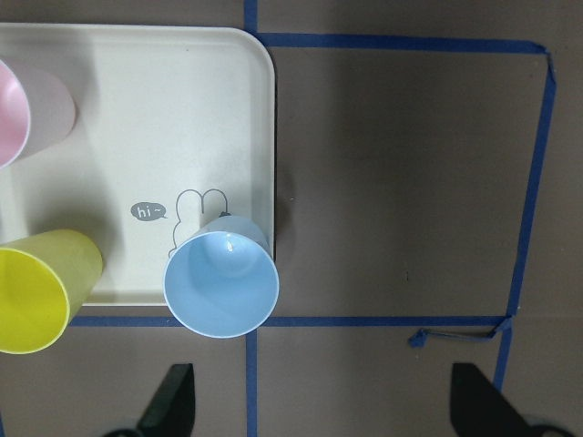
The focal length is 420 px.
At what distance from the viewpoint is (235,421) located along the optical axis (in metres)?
0.410

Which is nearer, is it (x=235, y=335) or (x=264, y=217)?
(x=235, y=335)

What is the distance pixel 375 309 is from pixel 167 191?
8.29 inches

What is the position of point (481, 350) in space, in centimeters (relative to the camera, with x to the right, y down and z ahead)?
(17.8, 12.4, 40.0)

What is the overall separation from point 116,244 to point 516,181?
34.3 centimetres

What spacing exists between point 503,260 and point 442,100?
6.05 inches

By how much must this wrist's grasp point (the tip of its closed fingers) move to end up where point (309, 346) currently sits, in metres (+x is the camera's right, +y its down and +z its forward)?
(0.002, 0.059, 0.231)

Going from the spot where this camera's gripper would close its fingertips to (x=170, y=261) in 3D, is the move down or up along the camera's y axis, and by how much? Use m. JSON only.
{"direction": "up", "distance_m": 0.030}

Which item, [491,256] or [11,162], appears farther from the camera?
[491,256]

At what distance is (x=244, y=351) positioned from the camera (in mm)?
390

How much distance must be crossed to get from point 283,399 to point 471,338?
0.186 meters

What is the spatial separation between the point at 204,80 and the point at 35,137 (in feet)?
0.406

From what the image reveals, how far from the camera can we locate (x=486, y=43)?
0.327 meters

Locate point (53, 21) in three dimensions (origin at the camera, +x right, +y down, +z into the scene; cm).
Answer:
(-17.7, -14.7, 31.0)

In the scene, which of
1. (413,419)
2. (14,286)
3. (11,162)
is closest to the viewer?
(11,162)

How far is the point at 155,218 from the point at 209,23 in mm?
159

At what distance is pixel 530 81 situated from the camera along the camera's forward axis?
33.6 centimetres

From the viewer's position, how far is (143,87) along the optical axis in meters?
0.324

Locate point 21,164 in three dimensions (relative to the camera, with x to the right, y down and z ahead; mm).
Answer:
(-216, -44, 334)

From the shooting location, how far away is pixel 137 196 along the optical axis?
34.6cm

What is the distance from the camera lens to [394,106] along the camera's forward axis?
33.7cm

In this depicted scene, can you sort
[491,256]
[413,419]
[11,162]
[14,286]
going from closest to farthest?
1. [11,162]
2. [14,286]
3. [491,256]
4. [413,419]

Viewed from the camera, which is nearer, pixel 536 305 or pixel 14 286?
pixel 14 286

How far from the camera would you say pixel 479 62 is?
331mm

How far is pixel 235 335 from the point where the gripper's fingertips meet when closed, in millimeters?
143

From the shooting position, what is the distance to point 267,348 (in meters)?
0.390

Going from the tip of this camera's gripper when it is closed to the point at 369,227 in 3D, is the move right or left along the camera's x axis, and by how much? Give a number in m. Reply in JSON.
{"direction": "right", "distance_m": 0.053}
